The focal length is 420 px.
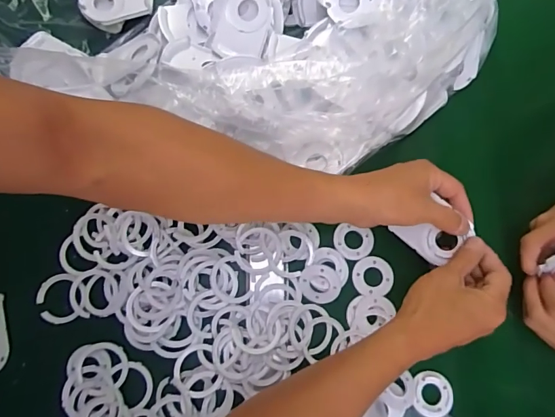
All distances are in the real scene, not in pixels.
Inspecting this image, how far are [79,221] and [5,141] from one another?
219 millimetres

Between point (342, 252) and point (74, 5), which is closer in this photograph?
point (342, 252)

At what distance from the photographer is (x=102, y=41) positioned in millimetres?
526

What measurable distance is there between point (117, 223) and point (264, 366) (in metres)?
0.22

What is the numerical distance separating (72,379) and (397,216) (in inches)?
14.34

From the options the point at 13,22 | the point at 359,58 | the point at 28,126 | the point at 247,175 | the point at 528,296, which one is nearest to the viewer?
the point at 28,126

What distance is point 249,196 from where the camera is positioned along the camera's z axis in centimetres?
35.3

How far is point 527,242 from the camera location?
417mm

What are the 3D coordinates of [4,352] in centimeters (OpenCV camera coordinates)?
(-28.5, 15.0, 43.6)

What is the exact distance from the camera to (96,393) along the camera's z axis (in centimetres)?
41.8

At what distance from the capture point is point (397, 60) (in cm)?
43.8

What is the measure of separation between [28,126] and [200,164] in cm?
12.4

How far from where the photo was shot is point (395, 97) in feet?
1.40

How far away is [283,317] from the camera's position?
0.44 metres

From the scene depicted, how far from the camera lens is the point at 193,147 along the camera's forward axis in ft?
1.12

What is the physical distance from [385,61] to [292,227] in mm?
203

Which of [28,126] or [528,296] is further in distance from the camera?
[528,296]

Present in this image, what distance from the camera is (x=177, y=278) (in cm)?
43.6

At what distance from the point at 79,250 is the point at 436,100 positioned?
1.429ft

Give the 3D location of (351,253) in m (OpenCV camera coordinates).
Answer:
(0.083, 0.050, 0.466)

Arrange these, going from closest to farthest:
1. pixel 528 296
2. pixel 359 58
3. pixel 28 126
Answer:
pixel 28 126 → pixel 528 296 → pixel 359 58

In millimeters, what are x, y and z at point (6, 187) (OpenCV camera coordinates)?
(-182, -14, 280)
